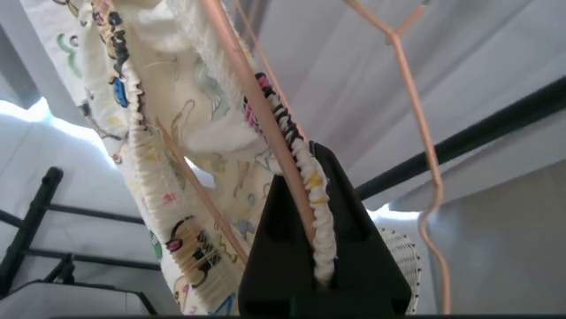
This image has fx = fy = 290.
How far away from the viewer does the point at (461, 56) sit, in cm?

55.4 centimetres

Tell me how far into the scene the point at (285, 59) sits, measured from the camera. (in cm)

62.0 centimetres

Depth check: which is nearer the camera, the point at (484, 73) or the point at (516, 253)?

The point at (484, 73)

How do the point at (421, 192) and the point at (471, 35) compare, which is closer to the camera?

The point at (471, 35)

Check: the point at (15, 79) nearer than 38 centimetres to camera?

No

how far the point at (421, 192) from the point at (471, 35)
(in cm)

72.1 centimetres

